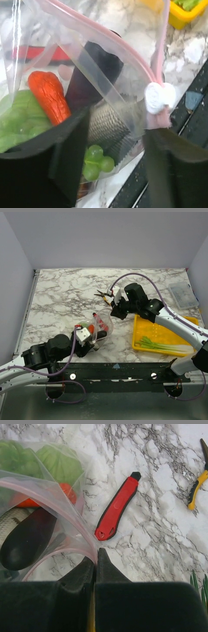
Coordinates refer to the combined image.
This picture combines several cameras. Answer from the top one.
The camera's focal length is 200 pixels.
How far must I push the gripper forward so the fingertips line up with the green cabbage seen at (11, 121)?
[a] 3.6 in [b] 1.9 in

[b]

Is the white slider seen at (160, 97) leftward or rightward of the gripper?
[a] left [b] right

[b]

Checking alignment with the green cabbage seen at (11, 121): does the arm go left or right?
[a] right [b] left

[b]

